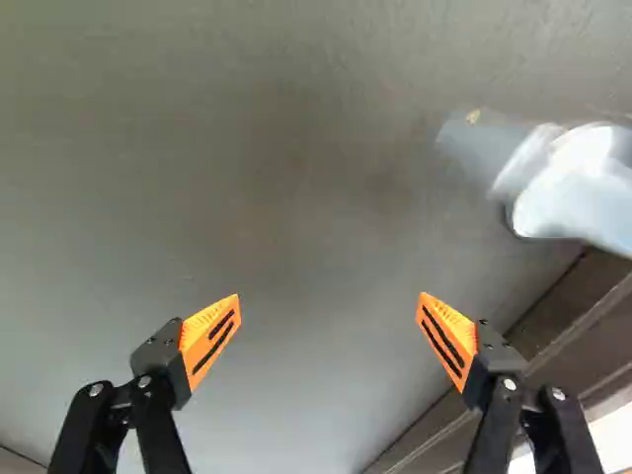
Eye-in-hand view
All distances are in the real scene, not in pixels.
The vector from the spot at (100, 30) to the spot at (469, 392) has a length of 25.6 cm.
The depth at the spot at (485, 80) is 12.9 cm.
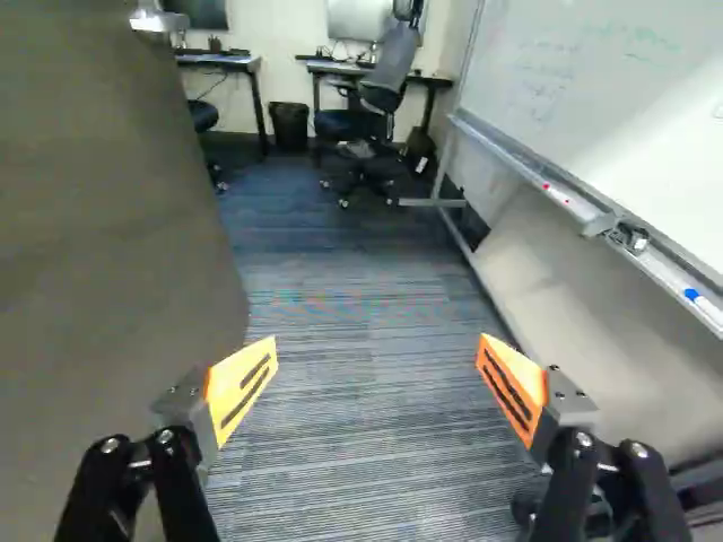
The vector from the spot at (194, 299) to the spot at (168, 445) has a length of 76.0 cm.
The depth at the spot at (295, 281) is 142.8 cm.
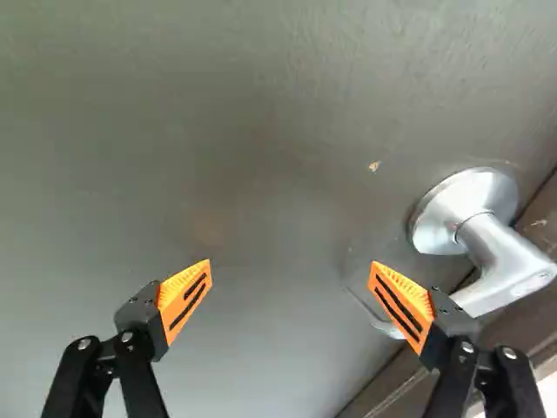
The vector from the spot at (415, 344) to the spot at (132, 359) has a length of 14.7 cm.
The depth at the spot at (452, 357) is 9.5 cm.
